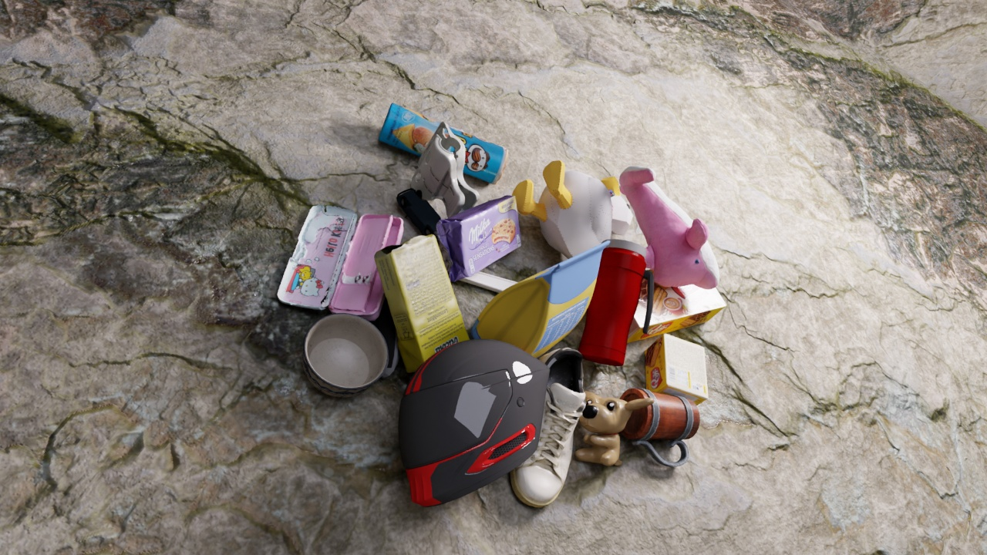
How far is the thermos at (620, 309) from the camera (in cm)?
116.7
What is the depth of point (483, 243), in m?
1.129
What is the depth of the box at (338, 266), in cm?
107.0
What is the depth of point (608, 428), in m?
1.018
